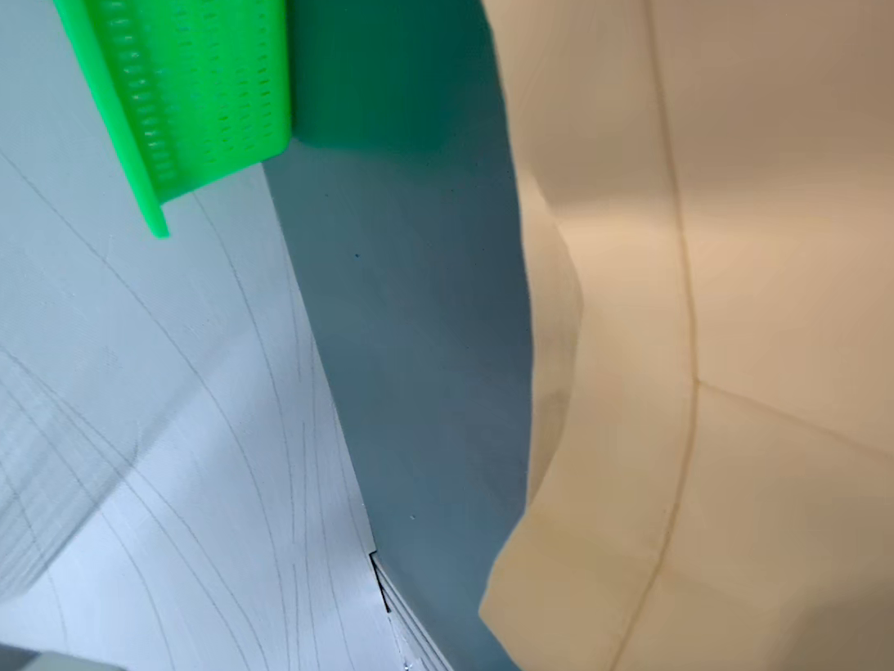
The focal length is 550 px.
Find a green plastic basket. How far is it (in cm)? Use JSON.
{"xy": [168, 0], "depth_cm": 22.4}
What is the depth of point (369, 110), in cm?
24.0
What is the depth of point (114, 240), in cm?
46.5
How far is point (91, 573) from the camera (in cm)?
51.0
